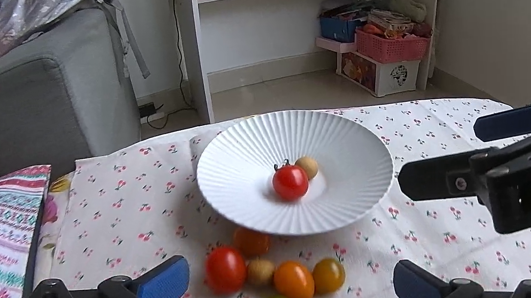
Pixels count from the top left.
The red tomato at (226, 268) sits 258mm from the camera.
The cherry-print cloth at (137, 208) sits 355mm from the camera.
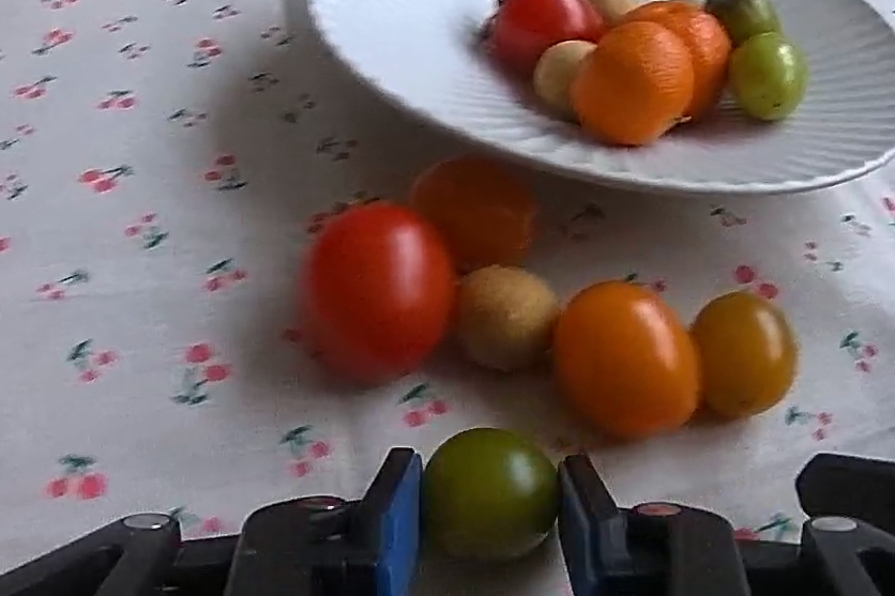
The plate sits 269mm from the camera.
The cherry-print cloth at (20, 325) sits 194mm from the camera.
